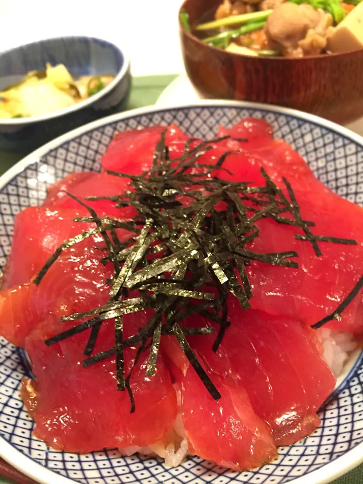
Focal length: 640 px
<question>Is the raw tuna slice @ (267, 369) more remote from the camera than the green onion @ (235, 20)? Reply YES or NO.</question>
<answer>NO.</answer>
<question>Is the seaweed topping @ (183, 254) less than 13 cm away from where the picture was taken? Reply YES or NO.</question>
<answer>NO.</answer>
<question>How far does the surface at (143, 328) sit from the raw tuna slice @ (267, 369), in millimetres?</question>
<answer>Approximately 50 mm.</answer>
